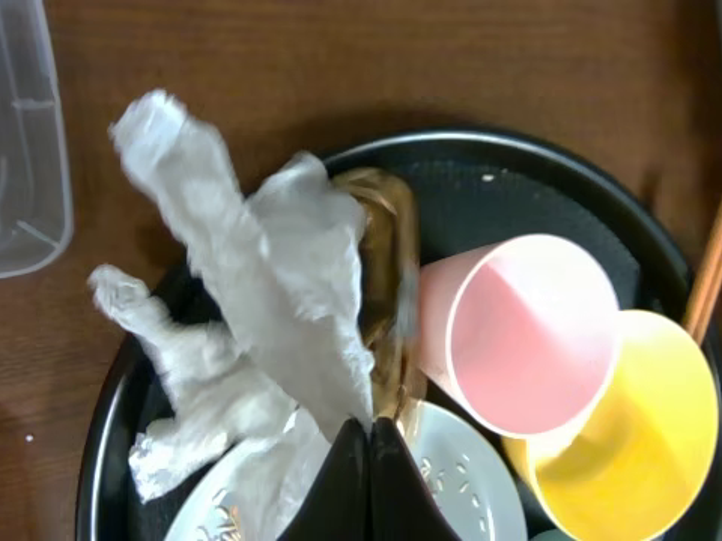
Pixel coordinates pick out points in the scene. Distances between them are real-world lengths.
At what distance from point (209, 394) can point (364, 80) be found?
0.564 feet

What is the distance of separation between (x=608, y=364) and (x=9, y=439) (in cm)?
25.0

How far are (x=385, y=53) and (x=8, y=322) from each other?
219mm

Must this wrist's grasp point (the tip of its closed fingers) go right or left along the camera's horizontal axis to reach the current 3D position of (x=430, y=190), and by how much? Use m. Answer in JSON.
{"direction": "right", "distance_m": 0.036}

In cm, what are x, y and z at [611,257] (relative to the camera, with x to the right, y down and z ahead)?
(15.3, -0.8, 29.4)

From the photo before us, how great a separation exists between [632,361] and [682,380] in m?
0.026

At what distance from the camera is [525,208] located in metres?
0.277

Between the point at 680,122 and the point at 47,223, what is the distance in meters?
0.370

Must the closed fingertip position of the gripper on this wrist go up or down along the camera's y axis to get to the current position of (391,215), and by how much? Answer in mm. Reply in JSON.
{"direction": "up", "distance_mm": 60}

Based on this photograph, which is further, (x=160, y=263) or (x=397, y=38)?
(x=397, y=38)

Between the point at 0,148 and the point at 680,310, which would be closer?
the point at 0,148

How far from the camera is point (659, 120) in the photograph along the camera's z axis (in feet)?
1.019

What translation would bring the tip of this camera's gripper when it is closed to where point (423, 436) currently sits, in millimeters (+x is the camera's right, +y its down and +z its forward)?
(31, 52, 156)

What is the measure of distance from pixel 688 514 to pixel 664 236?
17.5 cm

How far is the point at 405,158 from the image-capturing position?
0.249 metres

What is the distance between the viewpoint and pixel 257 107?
24.0cm

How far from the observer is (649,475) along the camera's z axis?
267mm

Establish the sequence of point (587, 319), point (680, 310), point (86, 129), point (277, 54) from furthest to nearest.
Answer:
point (680, 310) > point (277, 54) > point (86, 129) > point (587, 319)

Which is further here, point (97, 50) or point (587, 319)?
point (97, 50)

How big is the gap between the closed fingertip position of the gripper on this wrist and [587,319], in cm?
13.7

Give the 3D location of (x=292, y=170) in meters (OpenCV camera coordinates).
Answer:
(-0.030, -0.044, 0.218)

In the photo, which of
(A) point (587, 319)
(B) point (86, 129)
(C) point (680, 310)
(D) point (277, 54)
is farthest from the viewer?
(C) point (680, 310)

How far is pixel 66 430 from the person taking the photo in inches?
8.51

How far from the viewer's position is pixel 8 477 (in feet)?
0.688

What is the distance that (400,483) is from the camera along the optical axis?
0.220ft

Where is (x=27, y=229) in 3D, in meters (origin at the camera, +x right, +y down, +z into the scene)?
(-0.140, -0.017, 0.208)

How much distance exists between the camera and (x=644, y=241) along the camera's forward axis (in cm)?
28.7
